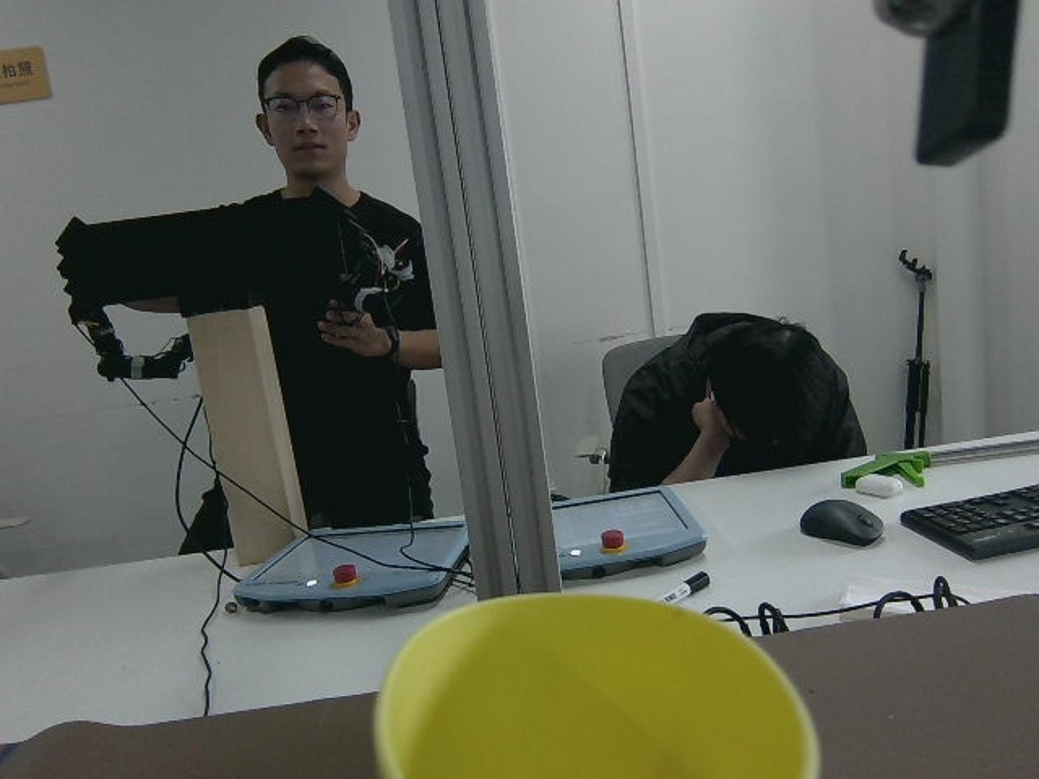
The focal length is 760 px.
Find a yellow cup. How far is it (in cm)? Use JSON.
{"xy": [521, 685], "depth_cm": 15.7}
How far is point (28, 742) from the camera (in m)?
0.564
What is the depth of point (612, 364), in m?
2.155
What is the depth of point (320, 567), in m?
1.046
